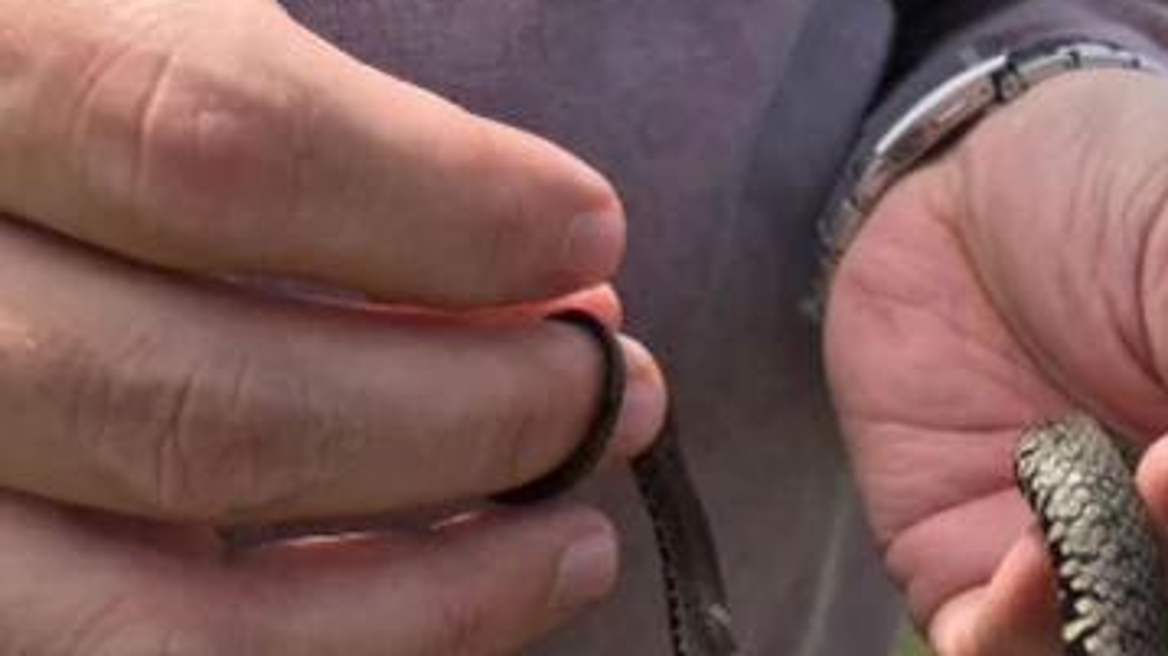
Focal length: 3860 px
(1) Where along the depth axis is the silver bracelet, counting from the camera?
1) 14.8 cm
2) 49.7 cm
3) 27.2 cm
Solution: 2) 49.7 cm
(2) Compute the depth of point x=862, y=233 in camera coordinates.
1) 83.9 cm
2) 49.3 cm
Solution: 2) 49.3 cm
(3) Estimate depth: point x=735, y=305.
1) 107.5 cm
2) 10.5 cm
3) 22.8 cm
4) 49.6 cm
Solution: 4) 49.6 cm
(4) At what distance from the camera does point x=148, y=589 appear?
1) 39.4 cm
2) 82.6 cm
Solution: 1) 39.4 cm
(5) If I drew a straight line from point x=148, y=589 to the silver bracelet located at x=947, y=128, how long would it be?
1) 14.3 cm
2) 6.9 cm
3) 1.6 cm
4) 3.4 cm
Solution: 1) 14.3 cm
